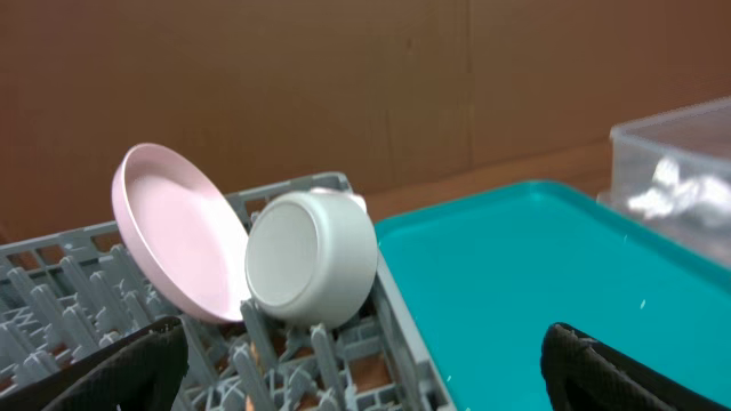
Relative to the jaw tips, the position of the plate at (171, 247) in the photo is higher.
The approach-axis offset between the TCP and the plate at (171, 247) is 8 inches.
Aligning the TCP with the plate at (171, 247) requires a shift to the left.
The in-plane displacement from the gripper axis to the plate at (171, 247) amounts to 7 inches to the left and 4 inches down.
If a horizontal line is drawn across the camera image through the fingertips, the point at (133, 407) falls below it.
